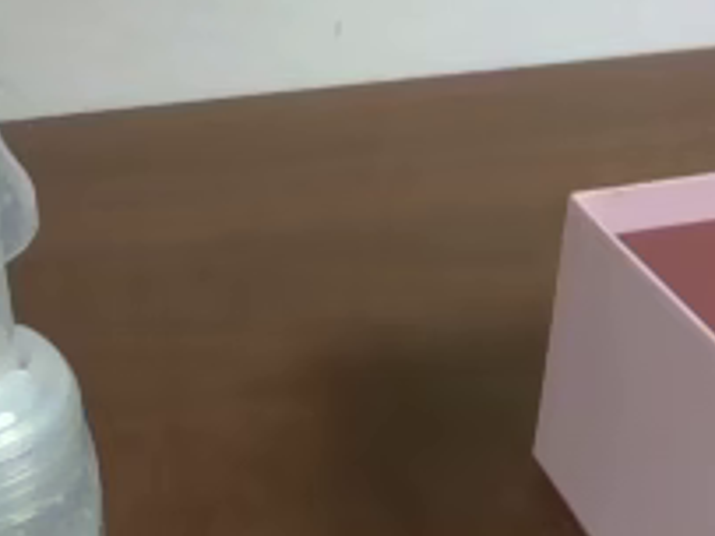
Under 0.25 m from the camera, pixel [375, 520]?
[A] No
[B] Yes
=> [A]
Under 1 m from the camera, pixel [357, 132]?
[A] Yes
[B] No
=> [A]
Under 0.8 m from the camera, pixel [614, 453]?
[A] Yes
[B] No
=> [A]
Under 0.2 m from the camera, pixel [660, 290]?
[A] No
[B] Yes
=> [A]
